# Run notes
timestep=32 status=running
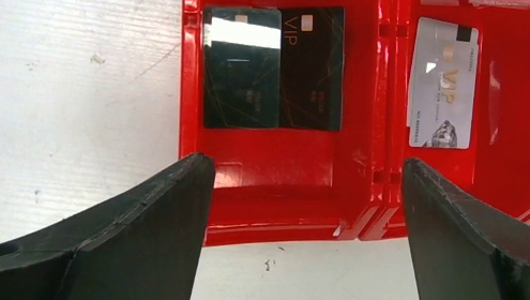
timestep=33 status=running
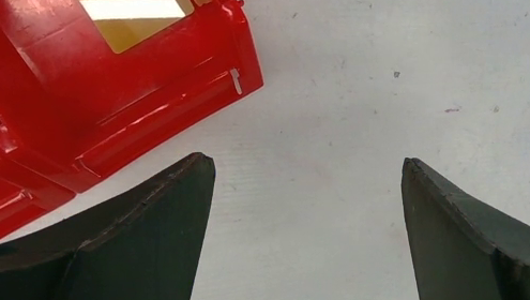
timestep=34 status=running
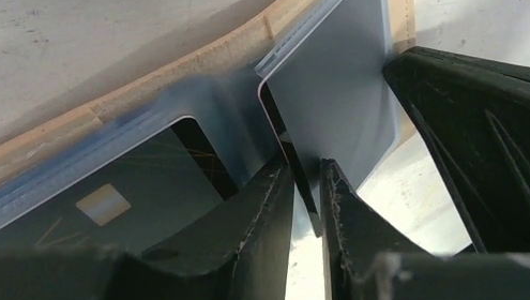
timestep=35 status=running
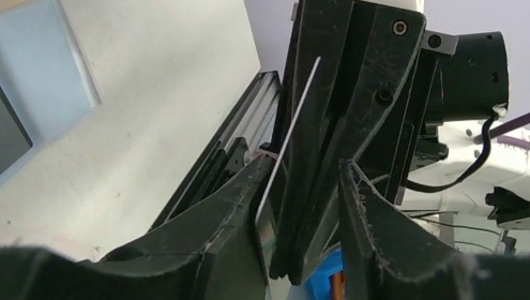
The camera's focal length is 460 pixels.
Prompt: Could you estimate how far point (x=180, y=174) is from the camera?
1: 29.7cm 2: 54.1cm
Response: 2

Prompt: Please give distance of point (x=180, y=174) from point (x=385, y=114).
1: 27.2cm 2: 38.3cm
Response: 2

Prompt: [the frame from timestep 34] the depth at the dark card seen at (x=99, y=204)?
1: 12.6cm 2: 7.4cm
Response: 1

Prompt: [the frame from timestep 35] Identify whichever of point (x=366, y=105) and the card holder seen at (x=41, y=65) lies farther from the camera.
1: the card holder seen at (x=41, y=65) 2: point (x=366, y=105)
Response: 1

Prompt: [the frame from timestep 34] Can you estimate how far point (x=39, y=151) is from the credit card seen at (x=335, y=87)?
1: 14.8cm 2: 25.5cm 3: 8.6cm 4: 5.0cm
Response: 3

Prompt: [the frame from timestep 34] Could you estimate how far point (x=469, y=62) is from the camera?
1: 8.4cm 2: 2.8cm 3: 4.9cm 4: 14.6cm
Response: 4

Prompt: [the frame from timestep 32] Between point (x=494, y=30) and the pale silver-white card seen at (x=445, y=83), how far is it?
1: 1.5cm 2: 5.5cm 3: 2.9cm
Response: 2

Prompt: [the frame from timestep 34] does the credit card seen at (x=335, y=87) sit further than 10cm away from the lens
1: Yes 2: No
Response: 1

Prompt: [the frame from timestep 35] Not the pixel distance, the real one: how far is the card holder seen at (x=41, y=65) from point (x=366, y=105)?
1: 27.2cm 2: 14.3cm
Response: 1

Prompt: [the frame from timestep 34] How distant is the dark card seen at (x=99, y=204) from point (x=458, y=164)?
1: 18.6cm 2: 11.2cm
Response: 2

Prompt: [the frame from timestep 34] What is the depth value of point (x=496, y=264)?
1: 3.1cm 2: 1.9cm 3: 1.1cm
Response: 1

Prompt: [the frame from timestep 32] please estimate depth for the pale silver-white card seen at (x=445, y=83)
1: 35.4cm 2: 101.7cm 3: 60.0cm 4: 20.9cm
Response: 1

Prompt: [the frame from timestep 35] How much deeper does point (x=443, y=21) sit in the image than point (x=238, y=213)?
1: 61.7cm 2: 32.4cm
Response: 1

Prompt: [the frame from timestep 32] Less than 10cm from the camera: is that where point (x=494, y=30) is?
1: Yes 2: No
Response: 2

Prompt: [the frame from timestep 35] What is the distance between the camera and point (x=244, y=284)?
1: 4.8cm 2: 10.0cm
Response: 2

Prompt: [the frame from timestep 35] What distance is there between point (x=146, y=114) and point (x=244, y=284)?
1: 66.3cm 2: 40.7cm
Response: 2

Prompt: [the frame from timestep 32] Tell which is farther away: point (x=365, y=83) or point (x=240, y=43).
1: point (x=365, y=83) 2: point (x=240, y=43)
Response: 2

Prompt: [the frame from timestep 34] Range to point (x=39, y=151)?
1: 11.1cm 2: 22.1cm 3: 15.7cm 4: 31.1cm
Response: 1

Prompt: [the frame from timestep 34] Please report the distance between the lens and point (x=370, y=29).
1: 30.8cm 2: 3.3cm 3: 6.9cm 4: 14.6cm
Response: 4

